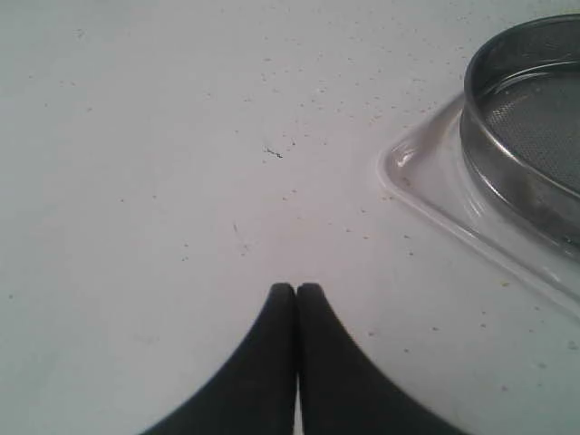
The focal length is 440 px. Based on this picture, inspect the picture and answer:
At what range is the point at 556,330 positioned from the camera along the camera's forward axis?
0.743 ft

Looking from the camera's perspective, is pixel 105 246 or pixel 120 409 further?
pixel 105 246

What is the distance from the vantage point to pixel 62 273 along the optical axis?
0.254 m

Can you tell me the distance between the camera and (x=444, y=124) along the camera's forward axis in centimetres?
32.5

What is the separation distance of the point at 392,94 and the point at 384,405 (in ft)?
1.053

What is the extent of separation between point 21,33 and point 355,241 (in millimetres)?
402

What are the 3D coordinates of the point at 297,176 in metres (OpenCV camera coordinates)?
(0.006, -0.014, 0.301)

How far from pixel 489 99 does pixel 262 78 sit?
18.0 centimetres

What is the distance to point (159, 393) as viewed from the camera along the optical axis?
0.685 feet

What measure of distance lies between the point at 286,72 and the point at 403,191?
0.160m

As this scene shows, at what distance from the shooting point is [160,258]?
10.20 inches

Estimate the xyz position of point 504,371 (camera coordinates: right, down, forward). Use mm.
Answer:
(102, 82, 213)

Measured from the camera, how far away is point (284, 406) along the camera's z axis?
0.218 feet

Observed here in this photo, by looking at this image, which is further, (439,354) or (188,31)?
(188,31)

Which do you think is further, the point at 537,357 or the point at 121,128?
the point at 121,128

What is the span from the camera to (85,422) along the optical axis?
201 mm

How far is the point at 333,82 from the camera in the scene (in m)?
0.372

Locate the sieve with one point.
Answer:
[521, 154]

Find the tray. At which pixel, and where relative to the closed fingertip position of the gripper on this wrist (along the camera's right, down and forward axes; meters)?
(426, 177), offset (0.090, -0.045, 0.177)
